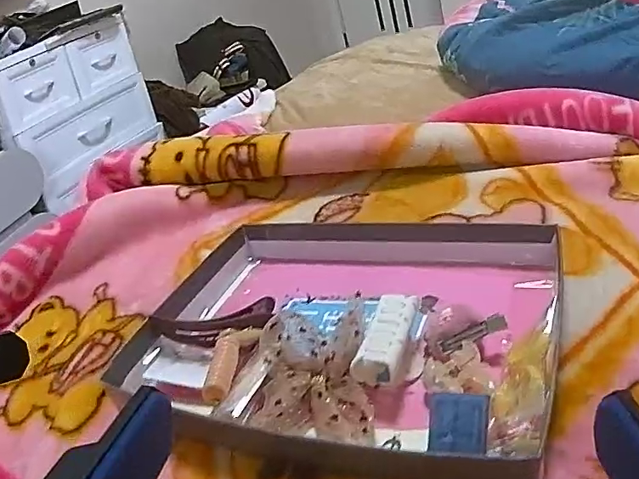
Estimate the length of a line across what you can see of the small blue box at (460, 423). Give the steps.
Actual span ≈ 3.0 cm
Opposite edges: (429, 422), (487, 425)
Span in pixels = sqrt((487 - 429)^2 + (425 - 422)^2) = 58 px
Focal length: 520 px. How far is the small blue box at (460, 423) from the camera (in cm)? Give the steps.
Depth = focal length * actual span / span in pixels = 520 * 3.0 / 58 = 26.9 cm
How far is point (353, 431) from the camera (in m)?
0.293
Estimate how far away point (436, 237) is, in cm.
44.6
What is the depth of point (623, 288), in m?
0.377
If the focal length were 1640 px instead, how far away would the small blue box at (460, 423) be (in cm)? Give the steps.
Depth = focal length * actual span / span in pixels = 1640 * 3.0 / 58 = 84.8 cm
